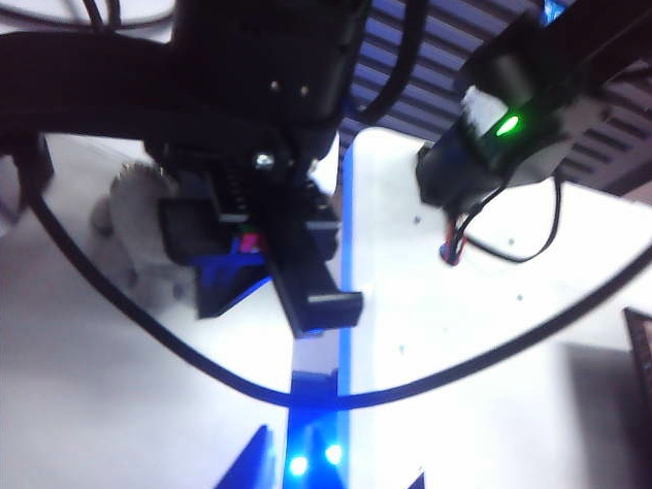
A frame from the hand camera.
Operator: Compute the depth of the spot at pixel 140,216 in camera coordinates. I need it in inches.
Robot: It's roughly 9.7in from the lens.
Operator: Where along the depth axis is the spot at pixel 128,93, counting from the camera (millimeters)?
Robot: It's 136mm away.
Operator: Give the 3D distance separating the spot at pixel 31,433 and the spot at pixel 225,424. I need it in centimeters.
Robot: Somewhere around 9.3cm.
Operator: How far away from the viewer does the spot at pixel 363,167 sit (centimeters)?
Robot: I'd say 37.9cm.
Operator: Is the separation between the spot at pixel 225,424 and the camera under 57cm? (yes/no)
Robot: yes
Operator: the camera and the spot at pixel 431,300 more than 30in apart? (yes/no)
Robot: no
